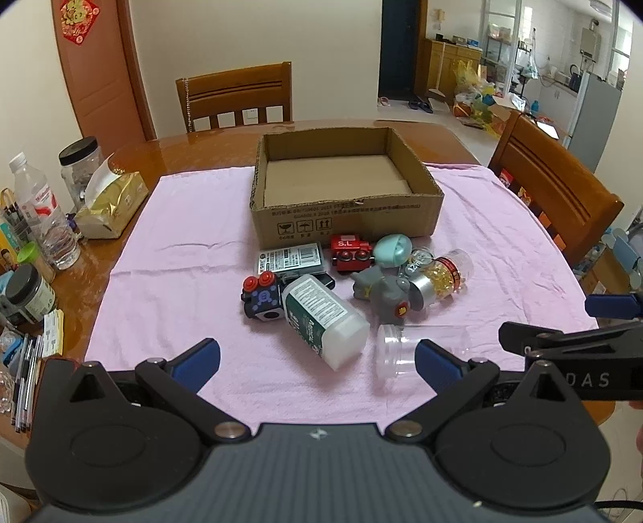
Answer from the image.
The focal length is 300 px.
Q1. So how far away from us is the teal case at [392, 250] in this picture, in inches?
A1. 14.2in from the camera.

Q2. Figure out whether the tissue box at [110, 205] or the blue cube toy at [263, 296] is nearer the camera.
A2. It looks like the blue cube toy is nearer.

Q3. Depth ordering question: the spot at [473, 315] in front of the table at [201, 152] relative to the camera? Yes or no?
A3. yes

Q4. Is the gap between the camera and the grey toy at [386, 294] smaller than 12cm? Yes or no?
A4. no

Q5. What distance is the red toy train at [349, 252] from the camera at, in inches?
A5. Looks like 14.3in.

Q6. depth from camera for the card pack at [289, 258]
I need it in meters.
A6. The depth is 0.369m.

